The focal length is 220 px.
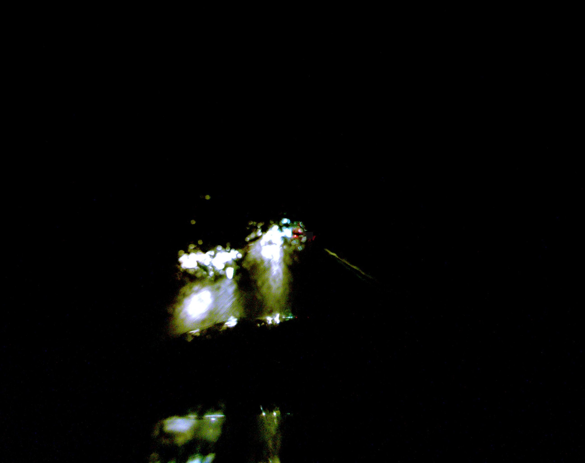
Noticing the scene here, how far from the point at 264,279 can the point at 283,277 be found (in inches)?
25.7

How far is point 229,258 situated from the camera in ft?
30.1

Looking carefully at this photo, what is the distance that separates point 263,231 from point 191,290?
35.2m

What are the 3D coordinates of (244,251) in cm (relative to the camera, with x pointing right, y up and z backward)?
(-238, -98, -997)

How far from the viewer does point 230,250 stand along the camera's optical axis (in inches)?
362

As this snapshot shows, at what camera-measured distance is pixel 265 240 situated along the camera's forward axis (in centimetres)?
2994

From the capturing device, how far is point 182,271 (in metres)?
8.83

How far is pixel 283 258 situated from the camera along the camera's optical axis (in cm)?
1221

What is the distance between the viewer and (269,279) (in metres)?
7.17

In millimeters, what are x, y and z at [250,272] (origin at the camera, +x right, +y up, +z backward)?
(-1757, -1579, -8295)

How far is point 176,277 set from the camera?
7881 millimetres

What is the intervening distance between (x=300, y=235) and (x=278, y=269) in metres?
18.1

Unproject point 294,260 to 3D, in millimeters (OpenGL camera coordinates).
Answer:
(-98, -1567, -11623)

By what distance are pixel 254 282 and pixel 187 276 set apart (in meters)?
3.26

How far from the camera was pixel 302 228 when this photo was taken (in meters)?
27.1

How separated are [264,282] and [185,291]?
7.15ft

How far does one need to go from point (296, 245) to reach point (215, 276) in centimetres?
1852

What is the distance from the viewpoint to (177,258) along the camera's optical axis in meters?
11.8
